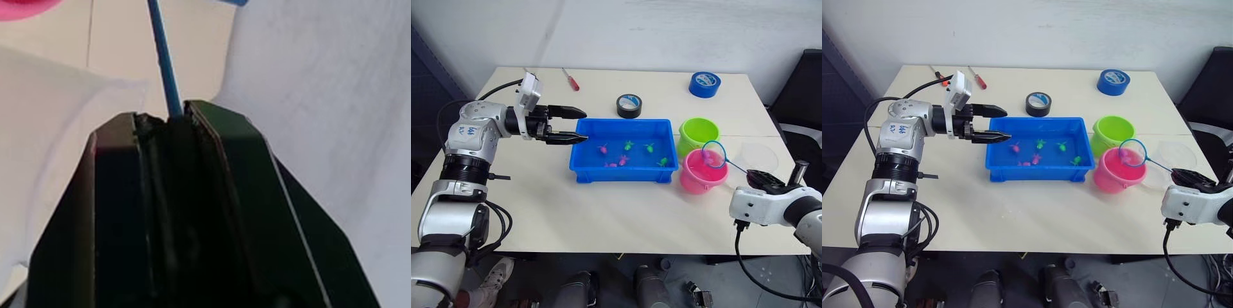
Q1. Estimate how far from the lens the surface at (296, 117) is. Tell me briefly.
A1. Roughly 0.874 m from the viewpoint.

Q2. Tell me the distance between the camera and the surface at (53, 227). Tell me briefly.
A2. Roughly 0.067 m.

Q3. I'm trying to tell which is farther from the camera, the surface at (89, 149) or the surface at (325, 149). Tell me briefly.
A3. My answer is the surface at (325, 149).

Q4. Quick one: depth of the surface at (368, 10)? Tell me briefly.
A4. The camera is 0.756 m from the surface at (368, 10).

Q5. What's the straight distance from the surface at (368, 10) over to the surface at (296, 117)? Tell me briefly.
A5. About 0.196 m, straight-line.

